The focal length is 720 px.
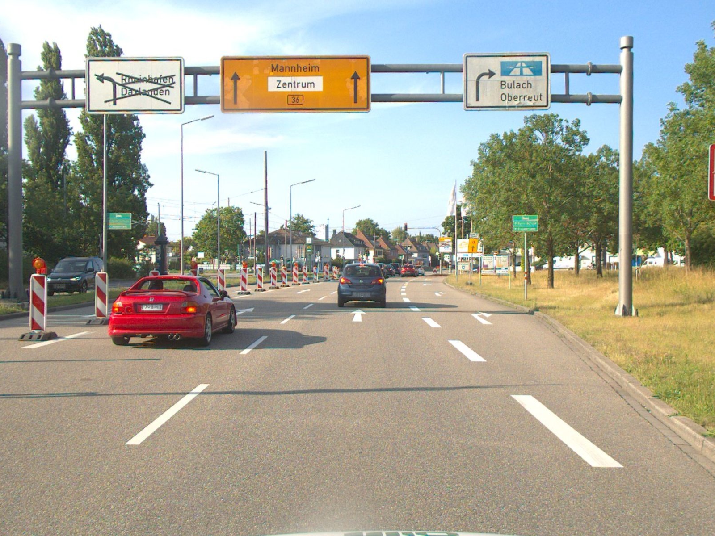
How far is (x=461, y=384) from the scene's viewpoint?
30.5ft

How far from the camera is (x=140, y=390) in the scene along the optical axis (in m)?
8.60

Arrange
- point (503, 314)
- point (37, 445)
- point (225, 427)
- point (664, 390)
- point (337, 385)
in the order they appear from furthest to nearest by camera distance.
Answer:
point (503, 314)
point (337, 385)
point (664, 390)
point (225, 427)
point (37, 445)

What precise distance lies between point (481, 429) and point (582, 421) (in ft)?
3.67

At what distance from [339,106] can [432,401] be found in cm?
1342

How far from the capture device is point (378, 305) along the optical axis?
25.1m

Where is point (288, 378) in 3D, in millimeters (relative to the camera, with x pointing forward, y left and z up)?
(9621, 927, -1400)

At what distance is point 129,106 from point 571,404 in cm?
1608

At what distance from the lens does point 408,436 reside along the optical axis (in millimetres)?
6368

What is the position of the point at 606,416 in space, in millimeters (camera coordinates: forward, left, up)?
(7436, -2570, -1460)

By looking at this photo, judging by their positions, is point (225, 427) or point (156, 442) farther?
point (225, 427)

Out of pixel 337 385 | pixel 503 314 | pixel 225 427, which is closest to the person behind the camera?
pixel 225 427

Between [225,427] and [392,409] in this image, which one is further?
[392,409]

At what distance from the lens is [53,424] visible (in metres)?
6.73

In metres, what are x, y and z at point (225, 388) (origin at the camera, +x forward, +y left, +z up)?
(8.68, 1.59, -1.38)

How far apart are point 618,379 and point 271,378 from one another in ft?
15.4

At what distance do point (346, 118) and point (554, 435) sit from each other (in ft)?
48.9

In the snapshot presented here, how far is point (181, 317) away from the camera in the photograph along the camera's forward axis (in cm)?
1184

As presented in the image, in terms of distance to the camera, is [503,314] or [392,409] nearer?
[392,409]

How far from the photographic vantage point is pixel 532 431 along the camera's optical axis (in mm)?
6647

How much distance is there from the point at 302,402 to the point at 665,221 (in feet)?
92.6

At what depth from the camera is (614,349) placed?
1206 cm

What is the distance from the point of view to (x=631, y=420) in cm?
729
